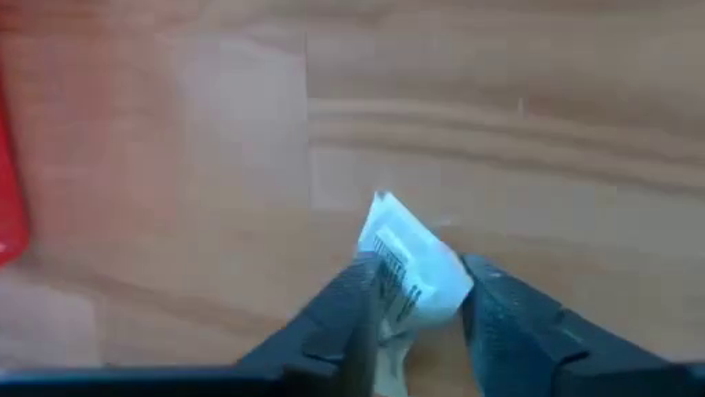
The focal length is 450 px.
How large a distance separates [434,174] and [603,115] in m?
0.038

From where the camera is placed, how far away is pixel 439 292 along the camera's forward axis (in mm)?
92

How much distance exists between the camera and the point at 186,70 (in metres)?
0.125

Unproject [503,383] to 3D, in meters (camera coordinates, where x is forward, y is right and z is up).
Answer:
(0.077, 0.026, -0.032)

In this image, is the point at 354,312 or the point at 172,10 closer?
the point at 354,312

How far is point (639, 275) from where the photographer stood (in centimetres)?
9.1

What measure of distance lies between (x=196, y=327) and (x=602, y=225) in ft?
0.407

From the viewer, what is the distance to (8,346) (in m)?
0.198

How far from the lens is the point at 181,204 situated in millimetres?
138

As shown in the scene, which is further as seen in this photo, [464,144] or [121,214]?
[121,214]

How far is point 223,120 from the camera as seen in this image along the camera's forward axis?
0.407 ft

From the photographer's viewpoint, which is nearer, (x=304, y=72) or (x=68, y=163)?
(x=304, y=72)

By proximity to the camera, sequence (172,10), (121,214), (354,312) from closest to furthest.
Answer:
(354,312) < (172,10) < (121,214)

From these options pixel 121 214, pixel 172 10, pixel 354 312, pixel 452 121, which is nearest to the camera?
pixel 354 312

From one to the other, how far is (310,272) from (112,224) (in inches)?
2.92

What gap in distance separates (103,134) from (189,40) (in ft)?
0.151

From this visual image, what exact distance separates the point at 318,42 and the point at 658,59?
0.072 meters

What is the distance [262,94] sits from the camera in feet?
0.385

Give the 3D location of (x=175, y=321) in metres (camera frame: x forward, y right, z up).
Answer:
(0.152, -0.059, -0.041)

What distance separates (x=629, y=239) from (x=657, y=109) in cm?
2.7

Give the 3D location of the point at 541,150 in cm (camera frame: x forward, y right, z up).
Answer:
(9.3, 4.1, 1.0)

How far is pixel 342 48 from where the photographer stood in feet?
0.346

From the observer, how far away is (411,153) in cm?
10.5
